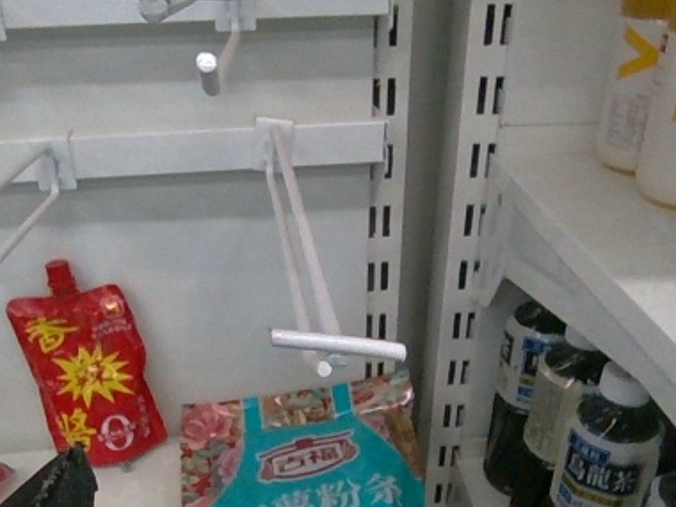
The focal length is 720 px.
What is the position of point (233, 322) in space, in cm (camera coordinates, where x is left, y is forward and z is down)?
(8.5, 58.4, 5.8)

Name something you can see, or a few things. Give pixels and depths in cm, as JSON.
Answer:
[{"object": "red pouch", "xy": [88, 372], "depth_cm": 56.0}]

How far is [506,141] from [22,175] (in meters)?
0.35

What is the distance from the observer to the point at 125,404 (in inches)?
22.44

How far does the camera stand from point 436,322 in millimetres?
627

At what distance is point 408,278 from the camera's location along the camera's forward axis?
624mm

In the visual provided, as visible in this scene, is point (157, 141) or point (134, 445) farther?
point (134, 445)

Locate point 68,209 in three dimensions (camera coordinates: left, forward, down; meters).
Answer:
(0.196, 0.521, -0.032)

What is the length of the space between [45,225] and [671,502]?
45.0 cm

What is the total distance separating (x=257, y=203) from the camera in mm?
547

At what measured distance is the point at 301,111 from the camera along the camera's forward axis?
1.702 feet

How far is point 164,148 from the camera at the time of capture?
48.7 centimetres

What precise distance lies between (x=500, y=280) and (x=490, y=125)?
11.7cm

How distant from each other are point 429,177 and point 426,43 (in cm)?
10.4

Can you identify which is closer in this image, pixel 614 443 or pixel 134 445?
pixel 614 443

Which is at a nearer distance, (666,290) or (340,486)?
(666,290)

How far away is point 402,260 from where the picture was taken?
2.029 feet

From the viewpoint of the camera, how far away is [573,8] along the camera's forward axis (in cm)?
51.8
